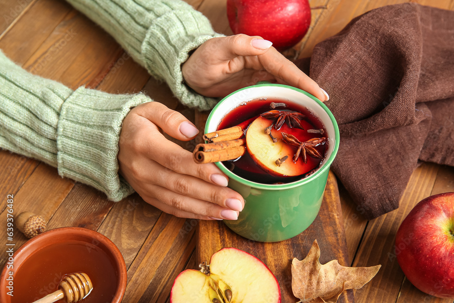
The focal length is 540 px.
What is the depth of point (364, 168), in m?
0.45
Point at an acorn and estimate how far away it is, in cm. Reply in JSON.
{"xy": [31, 224], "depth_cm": 41.8}
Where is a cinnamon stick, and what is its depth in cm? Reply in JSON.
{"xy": [219, 155], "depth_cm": 35.1}
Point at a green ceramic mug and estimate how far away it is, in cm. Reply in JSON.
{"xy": [285, 198], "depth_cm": 35.8}
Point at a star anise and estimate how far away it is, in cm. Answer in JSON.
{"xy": [303, 146], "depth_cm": 37.4}
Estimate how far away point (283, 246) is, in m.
0.41
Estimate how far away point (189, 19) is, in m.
0.49
